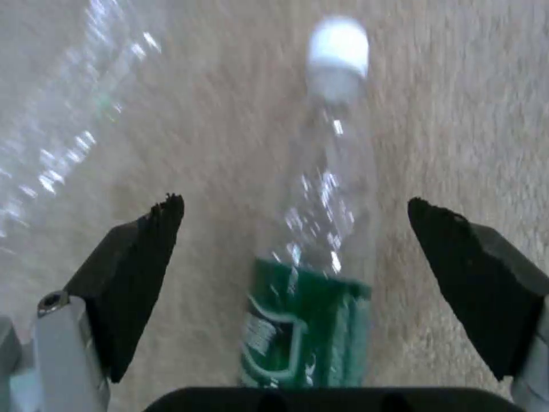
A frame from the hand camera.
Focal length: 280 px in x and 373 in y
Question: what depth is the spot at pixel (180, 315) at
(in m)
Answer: 0.183

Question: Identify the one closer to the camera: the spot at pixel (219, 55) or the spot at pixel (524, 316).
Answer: spot at pixel (524, 316)

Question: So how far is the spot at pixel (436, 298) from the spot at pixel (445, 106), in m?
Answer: 0.094

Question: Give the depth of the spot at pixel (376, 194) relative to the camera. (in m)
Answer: 0.181

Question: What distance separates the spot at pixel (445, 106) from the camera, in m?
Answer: 0.183

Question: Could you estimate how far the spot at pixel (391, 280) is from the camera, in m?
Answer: 0.180

